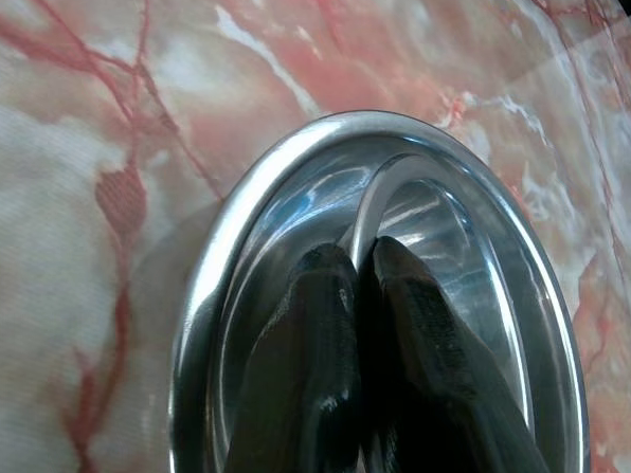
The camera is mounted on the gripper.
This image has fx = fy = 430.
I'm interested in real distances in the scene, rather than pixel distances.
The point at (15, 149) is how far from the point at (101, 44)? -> 4.7 centimeters
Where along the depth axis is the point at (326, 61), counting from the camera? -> 20.7 centimeters
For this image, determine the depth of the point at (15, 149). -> 11.7 centimeters
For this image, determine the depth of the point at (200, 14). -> 16.8 centimeters
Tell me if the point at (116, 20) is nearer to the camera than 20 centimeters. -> Yes
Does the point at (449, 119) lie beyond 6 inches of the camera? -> Yes
